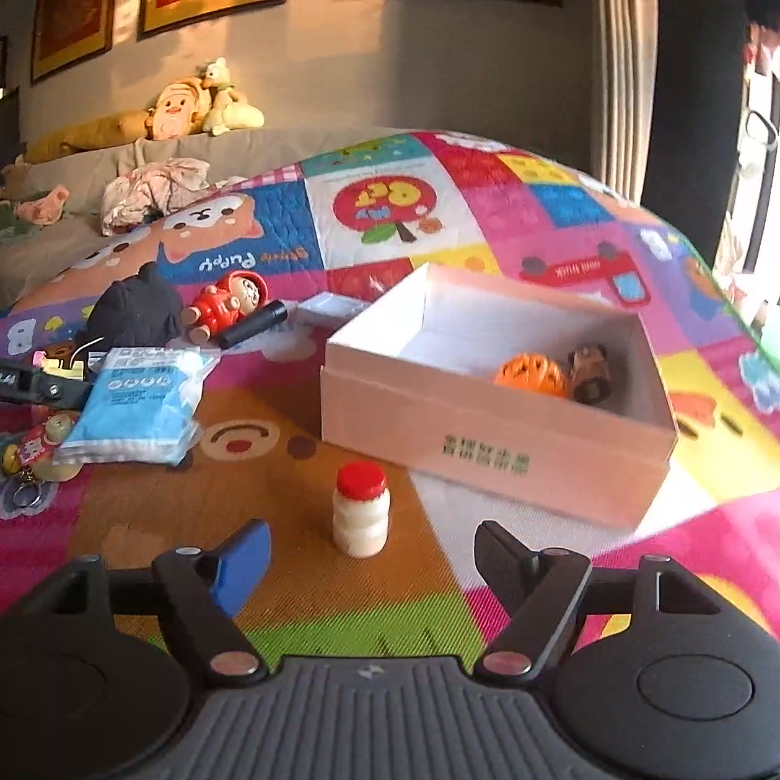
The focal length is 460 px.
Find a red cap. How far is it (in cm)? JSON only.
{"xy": [361, 479], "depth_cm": 20.4}
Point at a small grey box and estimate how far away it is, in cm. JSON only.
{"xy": [328, 307], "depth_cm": 43.7}
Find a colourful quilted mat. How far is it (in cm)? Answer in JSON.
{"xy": [253, 496], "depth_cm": 25.0}
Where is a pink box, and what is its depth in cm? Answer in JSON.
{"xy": [489, 428], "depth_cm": 24.1}
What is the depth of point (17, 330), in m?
0.407
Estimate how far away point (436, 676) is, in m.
0.053
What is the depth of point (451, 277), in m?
0.405
